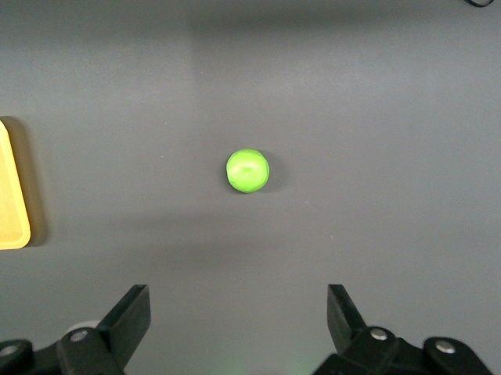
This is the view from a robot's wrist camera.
- In the real world, how wide is the apple? Roughly is fine. Say it as you would aloud.
- eight centimetres
- Find the real distance, not the image one, between the apple seen at (247, 169) and the tray seen at (12, 195). Roughly is fine. Say it as you would aloud.
- forty-nine centimetres
